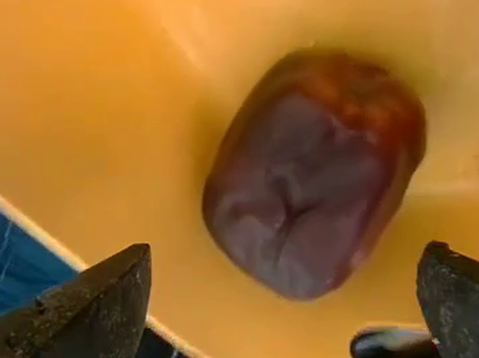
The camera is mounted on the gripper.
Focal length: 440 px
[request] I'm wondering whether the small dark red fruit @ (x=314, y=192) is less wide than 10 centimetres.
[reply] Yes
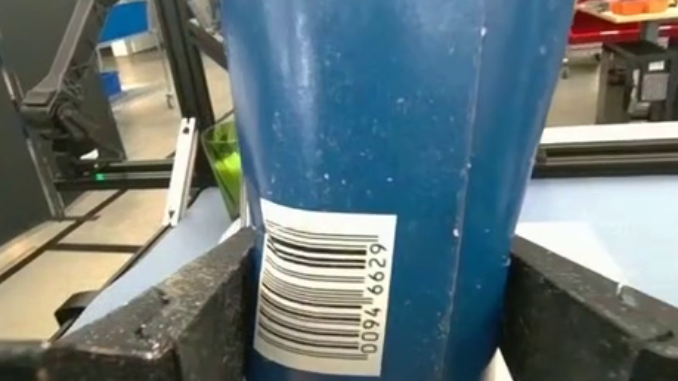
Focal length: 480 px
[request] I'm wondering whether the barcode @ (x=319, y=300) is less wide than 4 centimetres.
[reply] Yes
